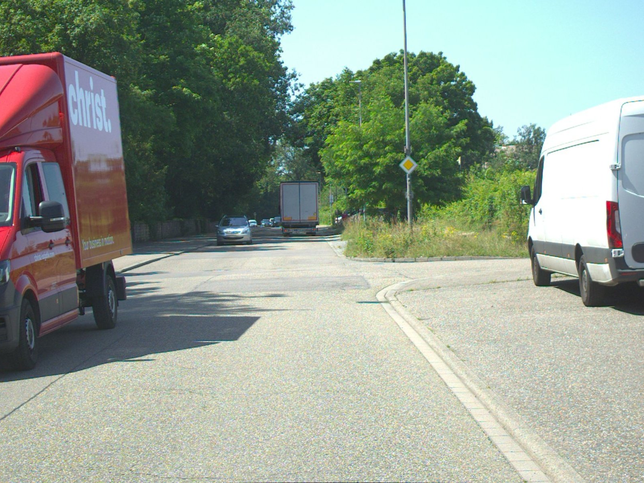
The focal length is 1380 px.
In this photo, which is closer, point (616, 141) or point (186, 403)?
point (186, 403)

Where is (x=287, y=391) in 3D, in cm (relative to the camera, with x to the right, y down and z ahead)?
(-29, 123, 1141)

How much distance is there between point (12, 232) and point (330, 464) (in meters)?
6.33

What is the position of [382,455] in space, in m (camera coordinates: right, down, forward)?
(0.37, 1.30, 8.47)

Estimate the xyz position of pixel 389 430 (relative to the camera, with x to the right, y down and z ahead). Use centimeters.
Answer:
(46, 128, 938)

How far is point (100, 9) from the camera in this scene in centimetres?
5902

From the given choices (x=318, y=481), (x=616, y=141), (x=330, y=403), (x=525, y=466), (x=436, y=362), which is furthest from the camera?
(x=616, y=141)

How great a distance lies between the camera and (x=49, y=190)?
15013mm

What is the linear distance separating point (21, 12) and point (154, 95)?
15.4 m

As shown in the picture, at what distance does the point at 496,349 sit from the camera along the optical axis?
14025 mm

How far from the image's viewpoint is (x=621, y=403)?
10.1 meters

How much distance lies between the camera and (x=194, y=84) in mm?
74687

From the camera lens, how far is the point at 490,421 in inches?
385

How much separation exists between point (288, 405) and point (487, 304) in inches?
377

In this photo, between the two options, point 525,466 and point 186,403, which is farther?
point 186,403

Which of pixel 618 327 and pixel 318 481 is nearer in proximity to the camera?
pixel 318 481

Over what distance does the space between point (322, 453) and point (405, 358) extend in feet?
17.2

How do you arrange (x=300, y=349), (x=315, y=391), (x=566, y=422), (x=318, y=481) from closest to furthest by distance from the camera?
(x=318, y=481)
(x=566, y=422)
(x=315, y=391)
(x=300, y=349)

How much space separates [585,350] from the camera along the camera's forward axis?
1348cm

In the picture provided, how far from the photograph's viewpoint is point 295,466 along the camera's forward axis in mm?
8176

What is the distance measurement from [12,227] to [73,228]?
2.16 feet

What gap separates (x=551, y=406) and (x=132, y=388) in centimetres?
358

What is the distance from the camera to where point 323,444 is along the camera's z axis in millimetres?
8803
